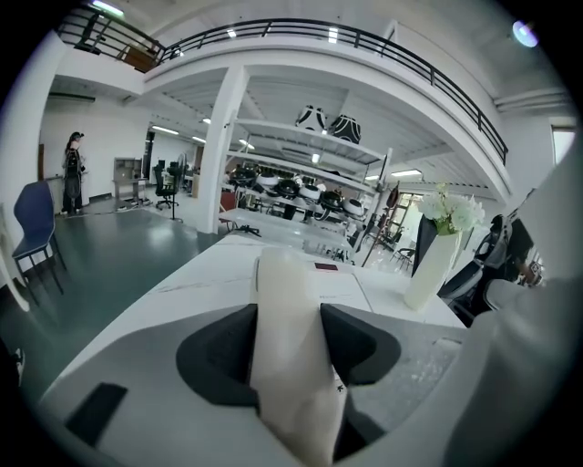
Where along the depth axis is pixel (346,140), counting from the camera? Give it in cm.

136.4 cm

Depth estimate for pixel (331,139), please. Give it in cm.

130.0 cm

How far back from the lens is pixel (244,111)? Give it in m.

2.529 m

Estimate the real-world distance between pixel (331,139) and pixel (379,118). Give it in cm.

152.7 cm

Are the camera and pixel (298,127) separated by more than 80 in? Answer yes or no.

No

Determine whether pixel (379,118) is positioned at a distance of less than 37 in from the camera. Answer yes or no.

No

